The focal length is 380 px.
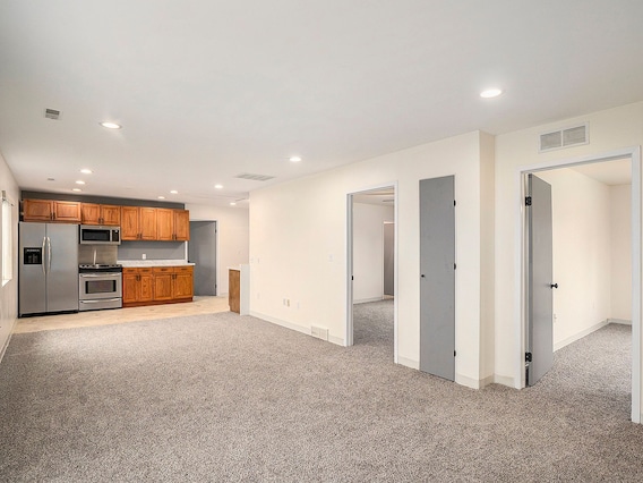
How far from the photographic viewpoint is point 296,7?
1.82m

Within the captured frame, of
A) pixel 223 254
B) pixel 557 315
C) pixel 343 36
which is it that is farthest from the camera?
pixel 223 254

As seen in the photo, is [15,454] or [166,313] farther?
[166,313]

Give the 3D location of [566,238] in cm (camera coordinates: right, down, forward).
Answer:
(337, -4, 530)

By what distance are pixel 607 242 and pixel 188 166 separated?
6952mm

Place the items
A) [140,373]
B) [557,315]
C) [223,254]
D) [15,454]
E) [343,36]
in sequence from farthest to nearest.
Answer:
[223,254]
[557,315]
[140,373]
[15,454]
[343,36]

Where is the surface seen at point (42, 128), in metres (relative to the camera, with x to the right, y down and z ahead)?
(-2.70, -1.09, 3.66)

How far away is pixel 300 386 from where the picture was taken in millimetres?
3695

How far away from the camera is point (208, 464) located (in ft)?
7.78

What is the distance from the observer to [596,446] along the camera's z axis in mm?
2623

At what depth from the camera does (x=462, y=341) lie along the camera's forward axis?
150 inches

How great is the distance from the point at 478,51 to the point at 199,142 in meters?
2.96

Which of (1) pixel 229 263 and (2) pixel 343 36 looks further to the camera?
(1) pixel 229 263

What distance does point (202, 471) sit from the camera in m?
2.29

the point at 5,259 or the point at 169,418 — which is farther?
the point at 5,259

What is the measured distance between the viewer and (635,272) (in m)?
3.01

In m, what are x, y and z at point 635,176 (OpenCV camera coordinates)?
(2.44, -0.51, 2.99)

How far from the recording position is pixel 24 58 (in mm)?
2298

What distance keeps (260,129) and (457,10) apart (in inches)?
88.4

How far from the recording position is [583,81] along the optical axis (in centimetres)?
260

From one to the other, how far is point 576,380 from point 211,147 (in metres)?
4.61

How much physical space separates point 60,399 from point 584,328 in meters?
6.70

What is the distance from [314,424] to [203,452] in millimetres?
826
